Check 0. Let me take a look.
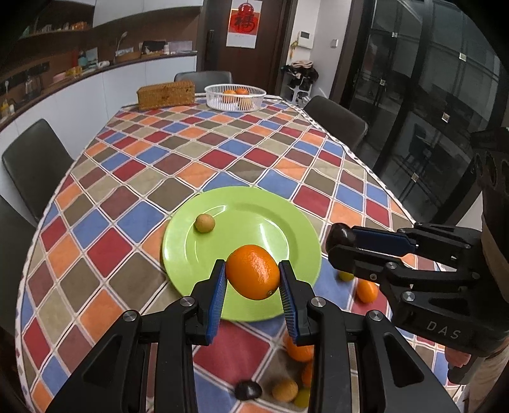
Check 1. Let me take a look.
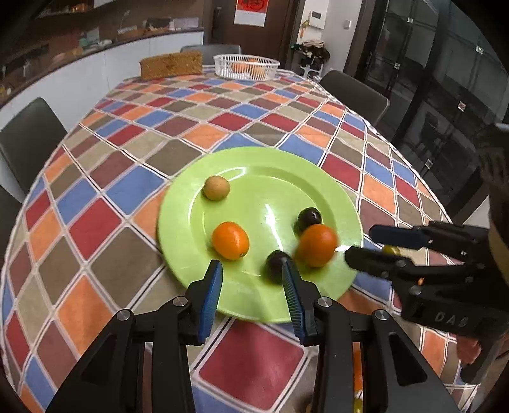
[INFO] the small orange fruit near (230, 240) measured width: 3 centimeters.
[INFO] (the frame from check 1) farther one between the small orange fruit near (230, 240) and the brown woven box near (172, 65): The brown woven box.
